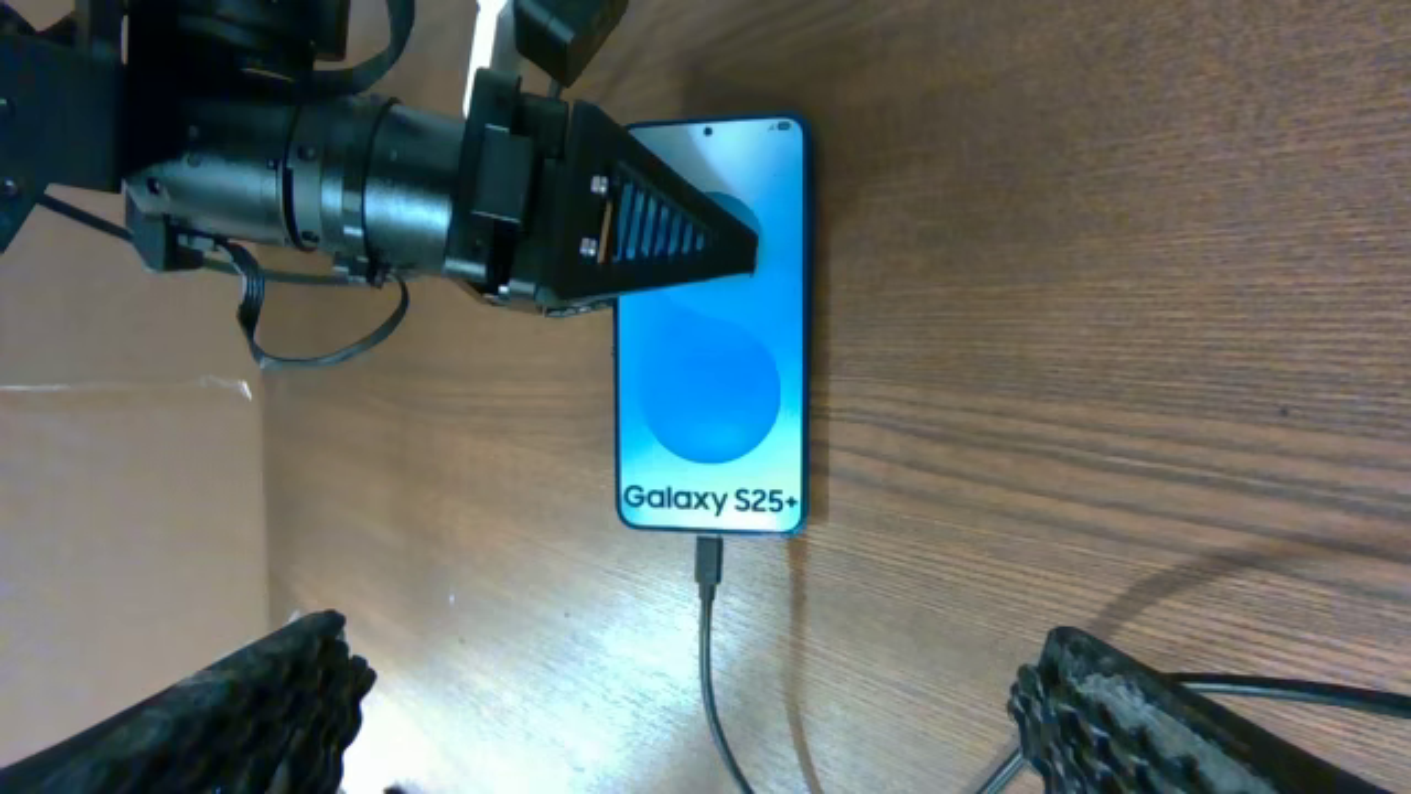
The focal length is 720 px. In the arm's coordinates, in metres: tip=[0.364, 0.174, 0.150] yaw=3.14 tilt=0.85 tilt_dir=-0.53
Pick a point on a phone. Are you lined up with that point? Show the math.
Phone: pixel (713, 338)
Spot straight below the gripper: (1083, 500)
Gap right in the image ≈ -0.124 m
Gap up in the image ≈ 0.050 m
Image right, in the arm's axes = (cos(yaw), sin(yaw)) = (cos(3.14), sin(3.14)) = (-1.000, 0.002)
Image up, in the arm's axes = (-sin(yaw), cos(yaw)) = (-0.002, -1.000)
Move = gap right × image right + gap up × image up = -0.124 × (-1.000, 0.002) + 0.050 × (-0.002, -1.000) = (0.124, -0.050) m
Target = tip + move = (0.364, 0.174) + (0.124, -0.050) = (0.488, 0.124) m
Distance to move = √(0.124² + (-0.050)²) = 0.134 m
Lined up (within 0.02 m)? 0.134 ≥ 0.02, so no
